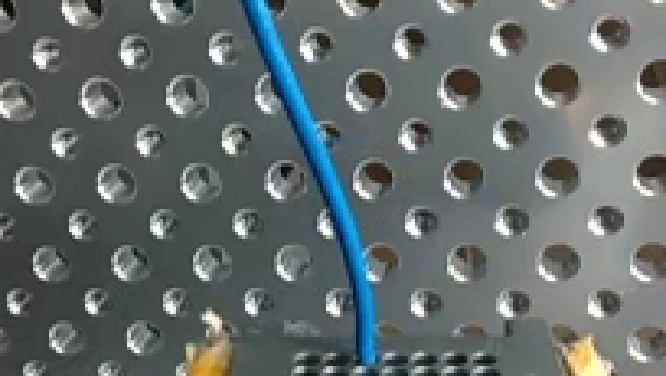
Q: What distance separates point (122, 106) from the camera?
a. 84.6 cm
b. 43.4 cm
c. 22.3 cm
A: c
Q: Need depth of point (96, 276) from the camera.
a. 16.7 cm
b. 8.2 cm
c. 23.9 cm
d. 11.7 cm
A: c
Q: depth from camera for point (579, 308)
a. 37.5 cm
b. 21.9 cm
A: b
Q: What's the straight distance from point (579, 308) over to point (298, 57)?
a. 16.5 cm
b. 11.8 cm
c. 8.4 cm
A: c
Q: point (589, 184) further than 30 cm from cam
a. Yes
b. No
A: b
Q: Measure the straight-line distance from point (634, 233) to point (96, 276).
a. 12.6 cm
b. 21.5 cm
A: a
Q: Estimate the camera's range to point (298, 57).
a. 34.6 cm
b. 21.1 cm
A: b
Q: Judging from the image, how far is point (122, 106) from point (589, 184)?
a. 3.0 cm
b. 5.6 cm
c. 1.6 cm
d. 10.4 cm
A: d
